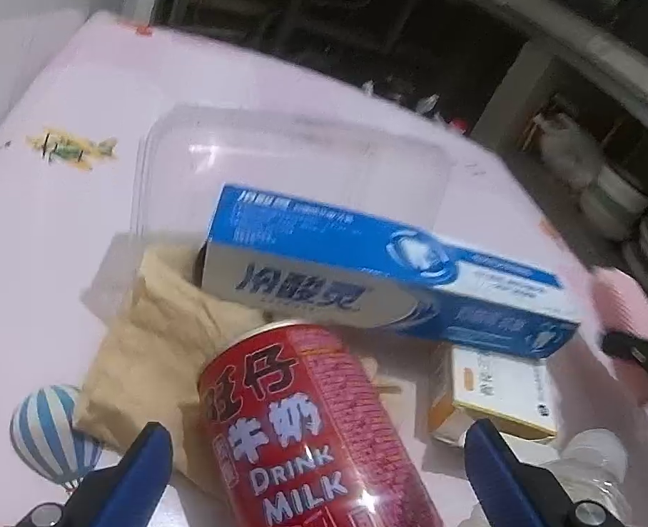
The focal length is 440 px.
[request] Estimate depth: the surface at x=402, y=488.
[reply] 114 millimetres
[request] Compute the depth of the surface at x=129, y=256 in camera coordinates.
[reply] 216 millimetres
[request] Estimate how far the surface at x=575, y=170 lies from the surface at x=315, y=500 in the physical scene.
[reply] 1154 millimetres
[request] Determine the distance from the surface at x=395, y=287 to the surface at x=584, y=58.
[reply] 974 millimetres
